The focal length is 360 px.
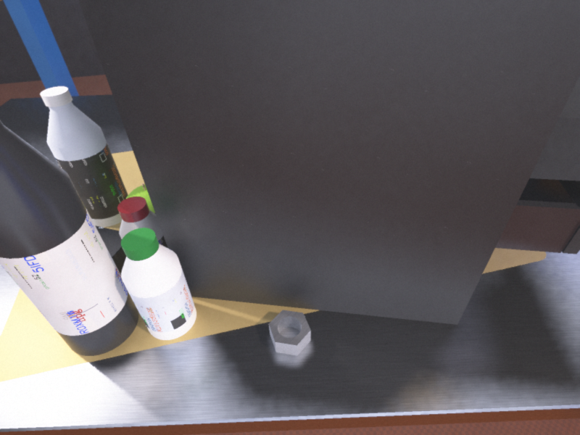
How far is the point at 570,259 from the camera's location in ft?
1.50

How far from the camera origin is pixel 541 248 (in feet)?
1.10

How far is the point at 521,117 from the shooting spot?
0.24m

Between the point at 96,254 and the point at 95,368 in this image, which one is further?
the point at 95,368

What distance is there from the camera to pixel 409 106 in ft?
0.80

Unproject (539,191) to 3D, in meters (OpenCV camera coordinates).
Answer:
(0.254, -0.026, 0.365)

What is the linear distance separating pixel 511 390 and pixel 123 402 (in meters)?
0.36

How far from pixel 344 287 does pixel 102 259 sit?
23.8cm

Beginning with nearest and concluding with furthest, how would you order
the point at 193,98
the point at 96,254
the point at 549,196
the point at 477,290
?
1. the point at 193,98
2. the point at 96,254
3. the point at 549,196
4. the point at 477,290

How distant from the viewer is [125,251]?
31.7 cm

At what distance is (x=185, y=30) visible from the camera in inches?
9.12

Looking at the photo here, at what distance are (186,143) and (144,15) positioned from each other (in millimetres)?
91

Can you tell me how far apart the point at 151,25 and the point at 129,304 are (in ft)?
0.92

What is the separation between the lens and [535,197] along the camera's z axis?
1.221 feet

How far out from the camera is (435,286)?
0.36 metres

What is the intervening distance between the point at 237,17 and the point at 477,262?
11.10 inches

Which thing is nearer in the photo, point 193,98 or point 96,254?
point 193,98

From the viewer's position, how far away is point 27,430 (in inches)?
12.81

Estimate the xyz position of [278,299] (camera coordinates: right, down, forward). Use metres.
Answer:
(-0.014, 0.092, 0.407)

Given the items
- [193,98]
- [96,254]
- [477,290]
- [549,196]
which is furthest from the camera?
[477,290]

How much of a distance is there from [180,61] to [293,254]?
0.20 m

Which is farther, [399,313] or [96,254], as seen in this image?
[399,313]

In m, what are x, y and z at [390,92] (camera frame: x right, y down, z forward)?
(0.067, -0.083, 0.238)
